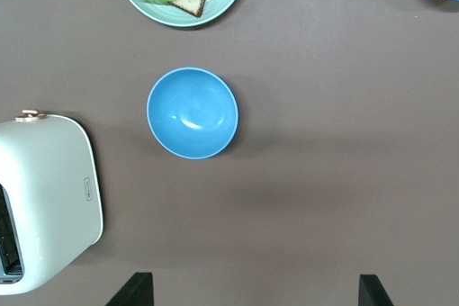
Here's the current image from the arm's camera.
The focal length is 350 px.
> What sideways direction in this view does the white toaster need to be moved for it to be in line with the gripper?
Right.
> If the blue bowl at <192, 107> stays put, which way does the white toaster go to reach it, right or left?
Right.
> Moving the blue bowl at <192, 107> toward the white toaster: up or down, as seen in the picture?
Down.
